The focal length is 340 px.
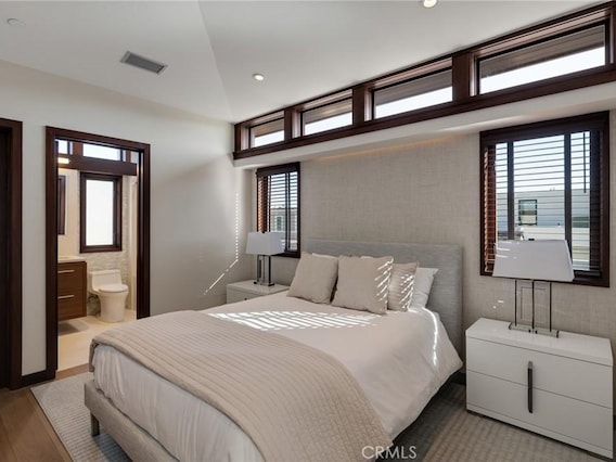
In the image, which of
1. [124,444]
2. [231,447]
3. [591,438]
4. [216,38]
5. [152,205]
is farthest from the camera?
[152,205]

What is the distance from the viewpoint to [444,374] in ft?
8.20

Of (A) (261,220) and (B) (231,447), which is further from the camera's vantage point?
(A) (261,220)

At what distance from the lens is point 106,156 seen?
458cm

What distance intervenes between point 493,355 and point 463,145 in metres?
1.73

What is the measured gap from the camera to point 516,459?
2066mm

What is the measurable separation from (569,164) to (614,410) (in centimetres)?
176

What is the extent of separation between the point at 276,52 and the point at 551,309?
121 inches

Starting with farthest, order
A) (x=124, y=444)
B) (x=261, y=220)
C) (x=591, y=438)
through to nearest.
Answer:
(x=261, y=220) > (x=591, y=438) > (x=124, y=444)

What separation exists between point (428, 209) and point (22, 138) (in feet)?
12.1

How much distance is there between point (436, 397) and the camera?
9.11ft

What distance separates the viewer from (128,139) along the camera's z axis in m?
3.56

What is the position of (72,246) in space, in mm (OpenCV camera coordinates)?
(-3467, 230, 4859)

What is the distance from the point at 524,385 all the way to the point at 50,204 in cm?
405

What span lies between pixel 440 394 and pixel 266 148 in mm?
3203

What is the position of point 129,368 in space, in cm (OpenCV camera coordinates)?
(-99, 76, 185)

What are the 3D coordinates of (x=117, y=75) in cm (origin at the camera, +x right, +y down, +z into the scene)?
(-182, -149, 318)

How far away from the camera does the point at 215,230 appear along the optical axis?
4412mm

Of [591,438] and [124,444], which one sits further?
[591,438]

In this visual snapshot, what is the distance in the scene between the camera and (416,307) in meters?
2.90

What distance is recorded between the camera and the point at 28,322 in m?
2.89

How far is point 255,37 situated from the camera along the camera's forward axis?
2871 mm

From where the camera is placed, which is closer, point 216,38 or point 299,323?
point 299,323
